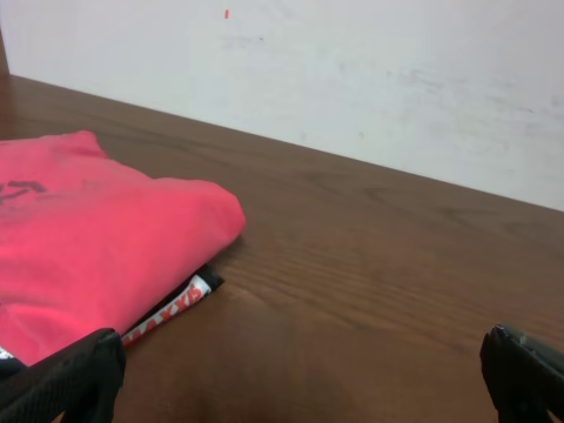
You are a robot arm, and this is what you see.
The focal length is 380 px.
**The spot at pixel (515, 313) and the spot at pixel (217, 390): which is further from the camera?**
The spot at pixel (515, 313) is farther.

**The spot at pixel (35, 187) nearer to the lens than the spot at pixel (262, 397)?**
no

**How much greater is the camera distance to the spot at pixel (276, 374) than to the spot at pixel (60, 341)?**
Close to 4.3 centimeters.

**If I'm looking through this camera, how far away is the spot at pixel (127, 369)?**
About 26.0 centimeters.

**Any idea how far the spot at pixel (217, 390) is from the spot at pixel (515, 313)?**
Roughly 29.9 centimeters.

